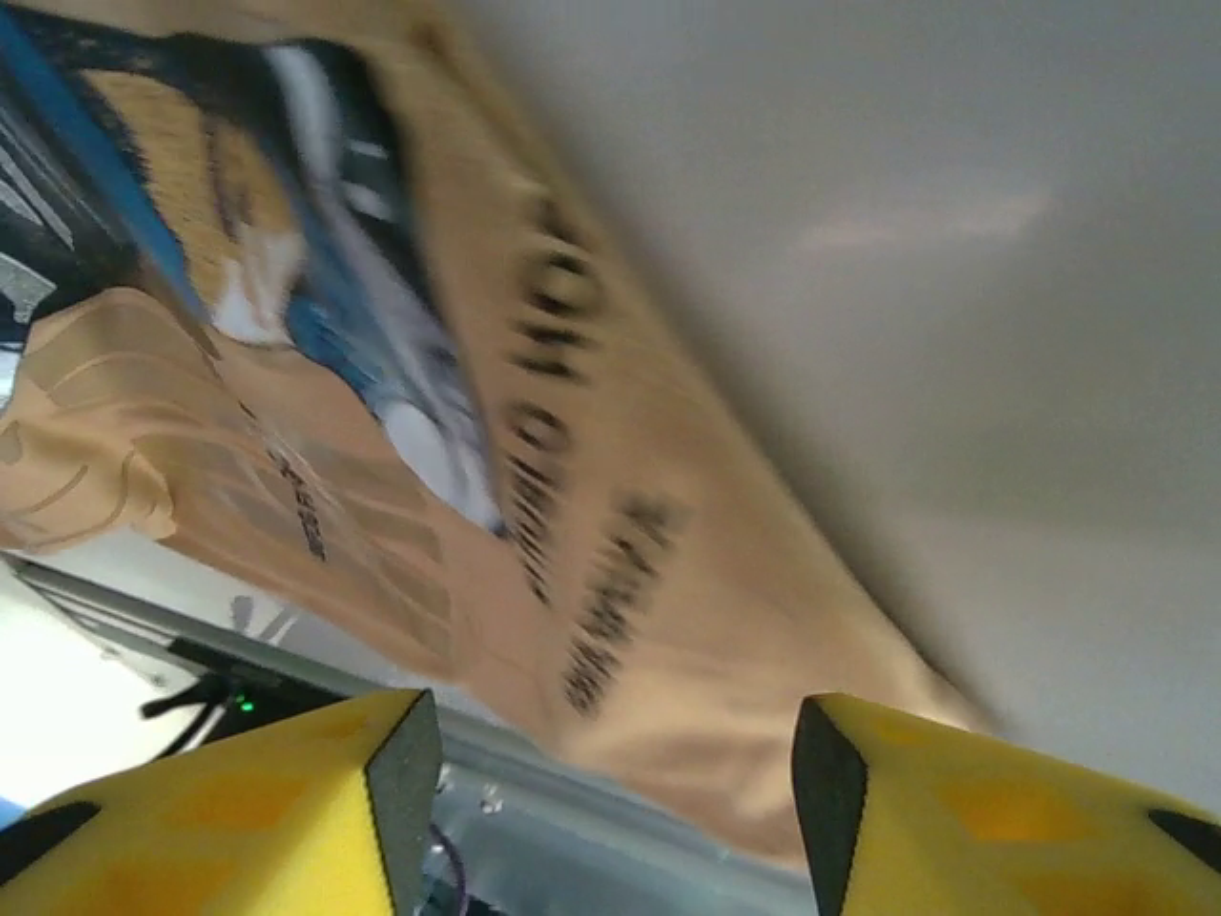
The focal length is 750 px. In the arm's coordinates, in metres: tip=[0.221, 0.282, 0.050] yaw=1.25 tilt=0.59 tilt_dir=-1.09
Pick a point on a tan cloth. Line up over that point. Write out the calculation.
Tan cloth: pixel (662, 605)
Spot straight below the gripper: (708, 532)
Gap right in the picture ≈ -0.005 m
Gap up in the picture ≈ -0.021 m
Picture right, in the arm's axes = (cos(yaw), sin(yaw)) = (cos(1.25), sin(1.25)) = (0.315, 0.949)
Picture up, in the arm's axes = (-sin(yaw), cos(yaw)) = (-0.949, 0.315)
Move = gap right × picture right + gap up × picture up = -0.005 × (0.315, 0.949) + (-0.021) × (-0.949, 0.315) = (0.018, -0.011) m
Target = tip + move = (0.221, 0.282) + (0.018, -0.011) = (0.239, 0.271) m
Length of the move = √(0.018² + (-0.011)²) = 0.021 m
Lined up before the move (within 0.02 m)? 0.021 ≥ 0.02, so no
